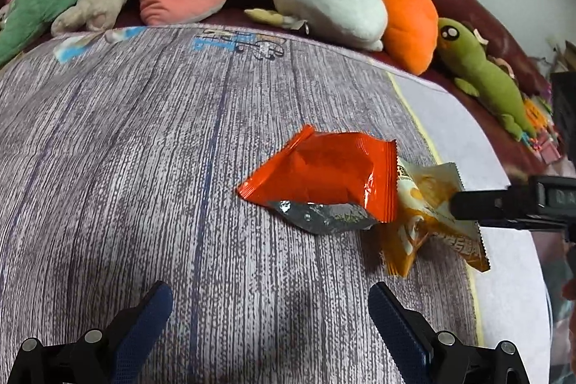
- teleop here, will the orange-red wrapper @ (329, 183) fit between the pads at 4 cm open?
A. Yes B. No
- B.
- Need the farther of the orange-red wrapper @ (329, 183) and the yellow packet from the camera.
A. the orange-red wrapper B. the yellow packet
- B.
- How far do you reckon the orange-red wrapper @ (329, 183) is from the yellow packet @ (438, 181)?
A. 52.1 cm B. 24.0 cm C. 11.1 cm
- C.
